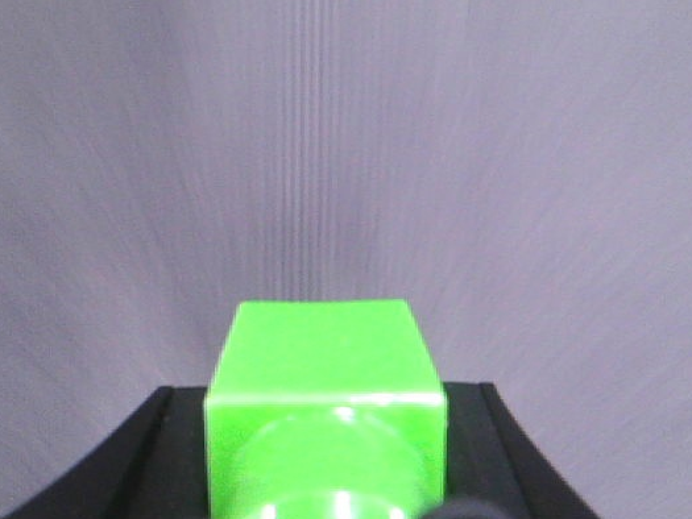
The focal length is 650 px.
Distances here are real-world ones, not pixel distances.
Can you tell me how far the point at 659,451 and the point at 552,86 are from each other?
4.40 inches

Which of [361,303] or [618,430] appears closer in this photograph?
[361,303]

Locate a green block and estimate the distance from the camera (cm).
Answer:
(323, 353), 10.0 cm

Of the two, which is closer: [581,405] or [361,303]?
[361,303]

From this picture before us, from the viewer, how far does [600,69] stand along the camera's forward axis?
198 mm

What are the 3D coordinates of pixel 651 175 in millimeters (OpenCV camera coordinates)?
(89, -25, 195)

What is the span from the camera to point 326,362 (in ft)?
0.320

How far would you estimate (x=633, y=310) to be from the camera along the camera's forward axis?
0.198 meters

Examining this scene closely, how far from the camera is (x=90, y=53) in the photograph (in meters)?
0.191

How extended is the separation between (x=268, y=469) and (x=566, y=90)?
0.158 meters

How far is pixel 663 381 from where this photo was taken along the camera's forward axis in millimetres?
194

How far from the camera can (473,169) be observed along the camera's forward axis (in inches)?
7.61

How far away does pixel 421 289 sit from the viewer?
191 mm

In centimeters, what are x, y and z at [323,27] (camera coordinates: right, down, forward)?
(-0.7, -6.7, 18.6)

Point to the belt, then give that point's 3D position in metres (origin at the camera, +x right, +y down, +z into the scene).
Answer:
[305, 115], at (-0.012, -0.043, 0.192)

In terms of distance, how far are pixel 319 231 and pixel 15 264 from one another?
0.292ft

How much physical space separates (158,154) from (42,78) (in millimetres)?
42

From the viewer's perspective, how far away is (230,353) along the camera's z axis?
100mm
